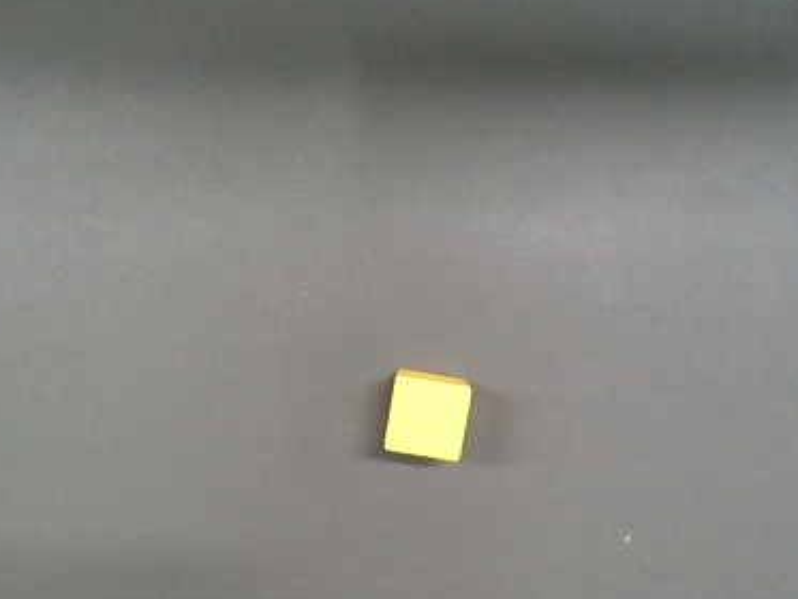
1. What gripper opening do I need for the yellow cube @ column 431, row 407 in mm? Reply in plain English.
Something like 51mm.
